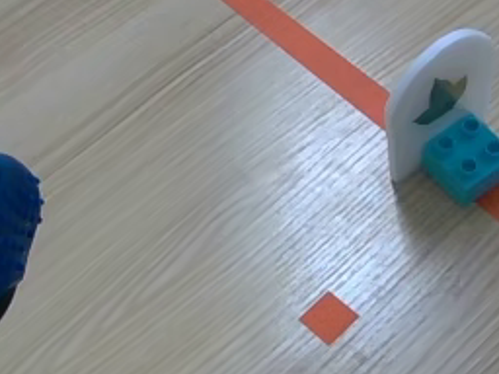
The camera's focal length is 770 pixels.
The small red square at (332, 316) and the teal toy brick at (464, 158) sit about 9.7 cm from each other.
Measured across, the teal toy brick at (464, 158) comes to 3.6 cm.
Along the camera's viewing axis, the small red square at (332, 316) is 35.6 cm out.
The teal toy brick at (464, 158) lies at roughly 36.3 cm from the camera.
